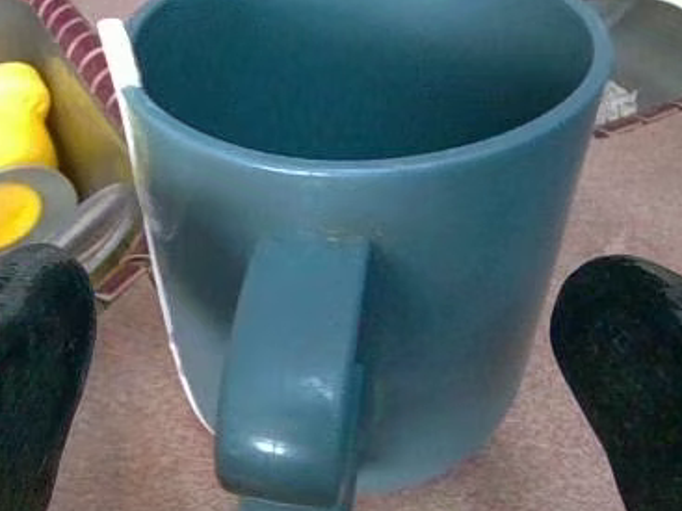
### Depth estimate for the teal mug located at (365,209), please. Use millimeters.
98

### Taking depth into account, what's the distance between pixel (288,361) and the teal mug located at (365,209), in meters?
0.022

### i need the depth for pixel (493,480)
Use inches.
6.7

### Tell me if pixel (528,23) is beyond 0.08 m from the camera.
yes

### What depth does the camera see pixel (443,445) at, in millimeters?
144

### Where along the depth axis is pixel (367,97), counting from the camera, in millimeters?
173

